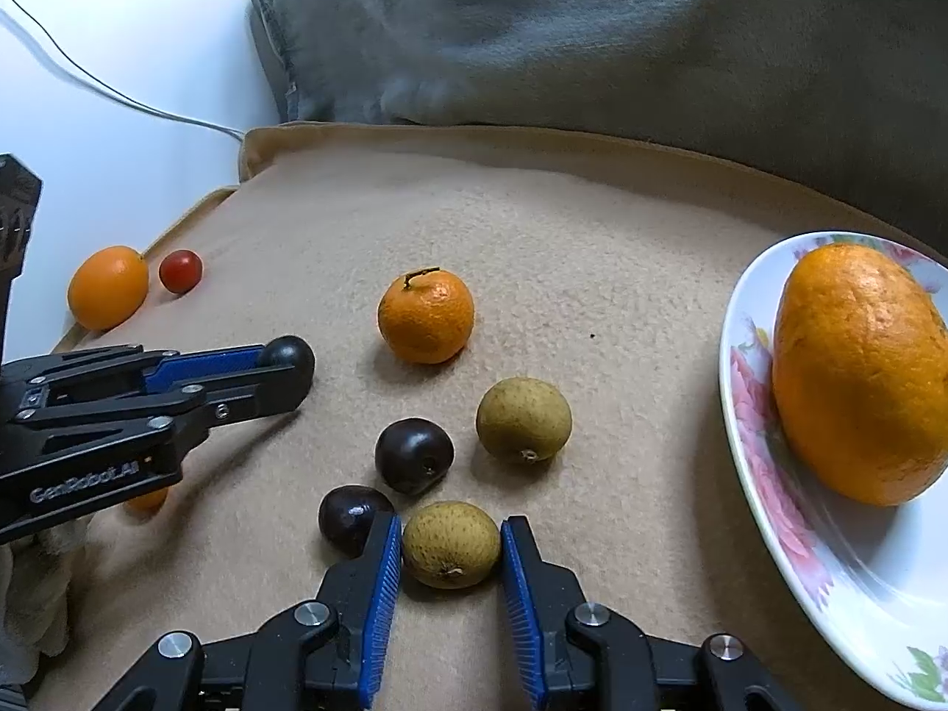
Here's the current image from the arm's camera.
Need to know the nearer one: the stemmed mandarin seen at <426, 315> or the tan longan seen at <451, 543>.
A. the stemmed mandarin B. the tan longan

B.

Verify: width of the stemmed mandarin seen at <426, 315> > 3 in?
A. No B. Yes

A.

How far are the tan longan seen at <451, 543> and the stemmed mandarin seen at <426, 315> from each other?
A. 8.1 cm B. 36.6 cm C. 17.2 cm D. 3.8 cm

A.

